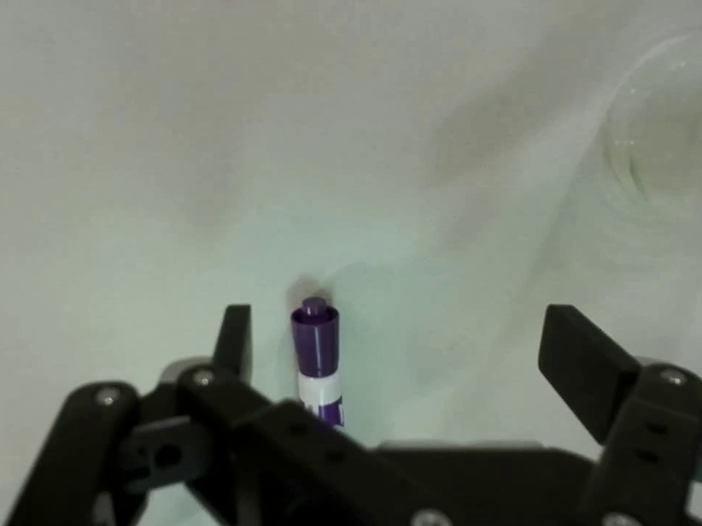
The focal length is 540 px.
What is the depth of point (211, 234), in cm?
20.0
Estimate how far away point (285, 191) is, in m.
0.197
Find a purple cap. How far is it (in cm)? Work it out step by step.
Location: (316, 347)
Edges: (315, 297), (315, 377)
Size in pixels = 377 - 297 = 80 px
Physical size ~ 3.0 cm
Depth = focal length * physical size / size in pixels = 540 * 3.0 / 80 = 20.2 cm
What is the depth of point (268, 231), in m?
0.202
